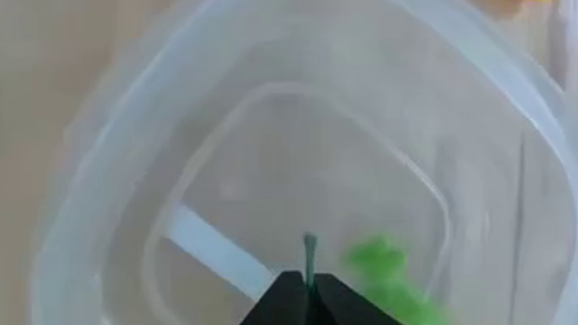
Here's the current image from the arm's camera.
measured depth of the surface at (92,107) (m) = 0.188
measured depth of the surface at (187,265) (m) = 0.190
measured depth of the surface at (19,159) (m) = 0.179
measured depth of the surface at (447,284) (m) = 0.222
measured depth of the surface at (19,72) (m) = 0.182
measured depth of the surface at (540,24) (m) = 0.253
